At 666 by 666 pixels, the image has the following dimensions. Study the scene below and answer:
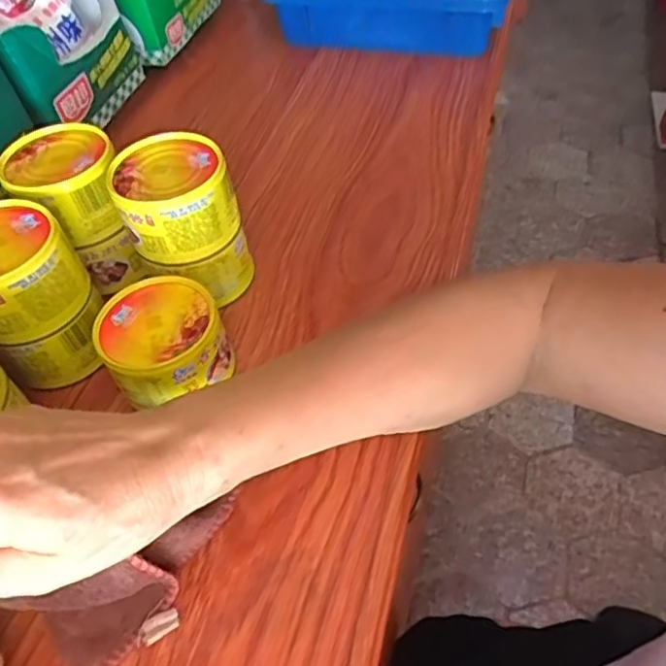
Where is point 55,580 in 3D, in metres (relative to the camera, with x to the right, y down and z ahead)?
(-0.111, 0.099, 0.241)

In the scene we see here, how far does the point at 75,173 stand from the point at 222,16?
0.490 m

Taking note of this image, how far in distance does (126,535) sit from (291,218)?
0.996ft

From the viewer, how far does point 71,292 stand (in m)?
0.356

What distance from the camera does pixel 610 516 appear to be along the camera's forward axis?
3.737 ft

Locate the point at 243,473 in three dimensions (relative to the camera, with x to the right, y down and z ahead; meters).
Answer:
(-0.041, 0.063, 0.272)

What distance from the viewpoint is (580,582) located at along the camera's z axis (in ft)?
3.508

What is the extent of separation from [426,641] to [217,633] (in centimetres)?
60.4

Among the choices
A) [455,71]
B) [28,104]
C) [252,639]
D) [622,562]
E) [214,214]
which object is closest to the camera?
[252,639]

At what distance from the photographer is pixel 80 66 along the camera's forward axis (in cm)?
51.2

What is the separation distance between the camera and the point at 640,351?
281 millimetres

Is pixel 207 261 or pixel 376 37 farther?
pixel 376 37

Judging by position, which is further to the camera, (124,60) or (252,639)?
(124,60)

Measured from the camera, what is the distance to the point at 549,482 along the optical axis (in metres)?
1.186

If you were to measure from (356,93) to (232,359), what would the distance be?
0.359 meters

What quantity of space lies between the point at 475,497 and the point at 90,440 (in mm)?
1027

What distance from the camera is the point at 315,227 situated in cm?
47.3

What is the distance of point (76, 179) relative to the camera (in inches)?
15.18

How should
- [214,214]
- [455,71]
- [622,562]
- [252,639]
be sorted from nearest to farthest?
[252,639] < [214,214] < [455,71] < [622,562]

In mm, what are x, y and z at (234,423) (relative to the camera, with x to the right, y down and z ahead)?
(-45, 41, 274)

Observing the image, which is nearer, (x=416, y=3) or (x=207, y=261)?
(x=207, y=261)

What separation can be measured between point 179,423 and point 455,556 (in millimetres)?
962

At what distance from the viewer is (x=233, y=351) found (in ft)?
1.276
